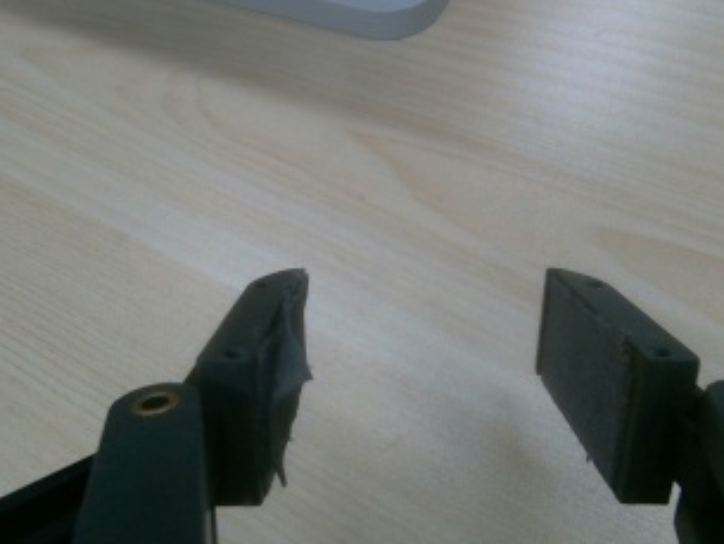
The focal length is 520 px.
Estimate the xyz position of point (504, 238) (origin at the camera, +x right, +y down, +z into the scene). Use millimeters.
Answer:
(43, -10, 154)

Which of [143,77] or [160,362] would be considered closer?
[160,362]

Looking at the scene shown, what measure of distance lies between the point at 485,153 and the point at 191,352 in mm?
111

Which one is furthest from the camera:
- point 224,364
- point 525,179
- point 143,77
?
point 143,77

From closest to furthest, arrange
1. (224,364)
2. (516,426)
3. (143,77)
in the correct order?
(224,364) < (516,426) < (143,77)

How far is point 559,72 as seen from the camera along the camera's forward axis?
0.185m

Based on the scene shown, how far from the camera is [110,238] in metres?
0.169

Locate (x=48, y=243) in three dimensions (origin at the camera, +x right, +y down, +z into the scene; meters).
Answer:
(-0.102, -0.009, 0.170)

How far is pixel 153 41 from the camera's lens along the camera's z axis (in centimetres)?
21.7

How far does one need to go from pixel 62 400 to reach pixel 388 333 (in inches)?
3.60

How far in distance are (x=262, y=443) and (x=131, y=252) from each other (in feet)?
0.379

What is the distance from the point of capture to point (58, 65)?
0.215 m

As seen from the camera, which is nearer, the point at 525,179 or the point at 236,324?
the point at 236,324

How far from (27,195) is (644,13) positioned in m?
0.238

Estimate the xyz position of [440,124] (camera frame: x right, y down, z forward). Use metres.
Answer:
(0.027, -0.051, 0.179)

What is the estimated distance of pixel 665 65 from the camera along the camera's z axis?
0.181m

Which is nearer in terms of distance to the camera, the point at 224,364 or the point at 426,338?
the point at 224,364

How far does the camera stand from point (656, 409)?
6.9 cm

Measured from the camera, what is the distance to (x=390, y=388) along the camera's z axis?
136mm

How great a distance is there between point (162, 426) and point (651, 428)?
6.4 centimetres

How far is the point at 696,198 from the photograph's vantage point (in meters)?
0.153

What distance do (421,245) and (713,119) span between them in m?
0.108

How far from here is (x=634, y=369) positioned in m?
0.070
